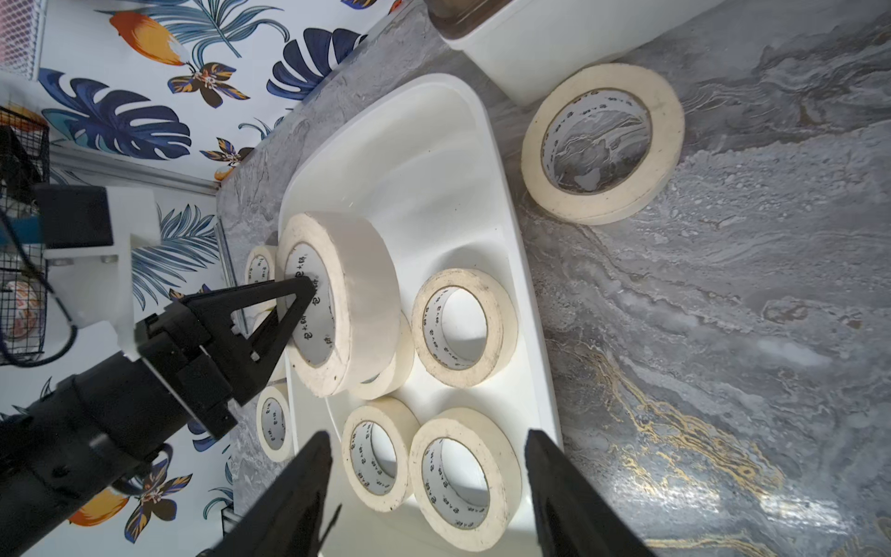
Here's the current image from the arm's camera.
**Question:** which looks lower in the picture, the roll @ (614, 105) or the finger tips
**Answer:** the finger tips

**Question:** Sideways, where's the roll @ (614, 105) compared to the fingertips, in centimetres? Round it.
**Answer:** right by 15 centimetres

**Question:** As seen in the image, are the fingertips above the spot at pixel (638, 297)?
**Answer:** no

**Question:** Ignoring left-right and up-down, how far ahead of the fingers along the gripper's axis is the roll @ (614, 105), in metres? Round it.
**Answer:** 0.24 metres

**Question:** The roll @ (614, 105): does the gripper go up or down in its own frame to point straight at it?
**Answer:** up

